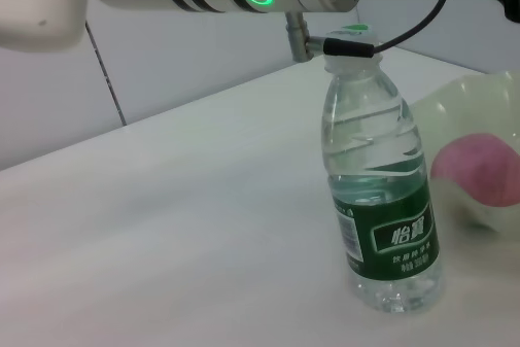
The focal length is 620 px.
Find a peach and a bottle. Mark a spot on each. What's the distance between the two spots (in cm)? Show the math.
Peach: pixel (479, 171), depth ≈ 42.3 cm
Bottle: pixel (379, 204), depth ≈ 35.5 cm
Gap across the image ≈ 7.7 cm
Depth gap = 42.3 − 35.5 = 6.8 cm
Total distance = √(gap across the image² + depth gap²) = √(7.7² + 6.8²) = 10.3 cm
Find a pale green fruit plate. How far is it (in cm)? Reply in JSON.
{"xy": [518, 84], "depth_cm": 54.2}
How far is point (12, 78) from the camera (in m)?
0.764
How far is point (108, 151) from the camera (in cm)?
74.9
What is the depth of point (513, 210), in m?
0.377
